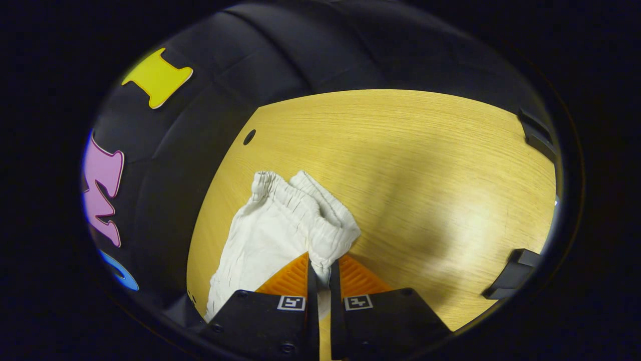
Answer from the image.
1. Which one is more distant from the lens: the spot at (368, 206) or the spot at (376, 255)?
spot at (368, 206)
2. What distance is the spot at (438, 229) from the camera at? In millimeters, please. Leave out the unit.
99
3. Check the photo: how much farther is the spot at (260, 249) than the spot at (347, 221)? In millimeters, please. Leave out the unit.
30
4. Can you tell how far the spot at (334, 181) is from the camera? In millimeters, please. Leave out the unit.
176
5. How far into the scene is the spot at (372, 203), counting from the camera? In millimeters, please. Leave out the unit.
141
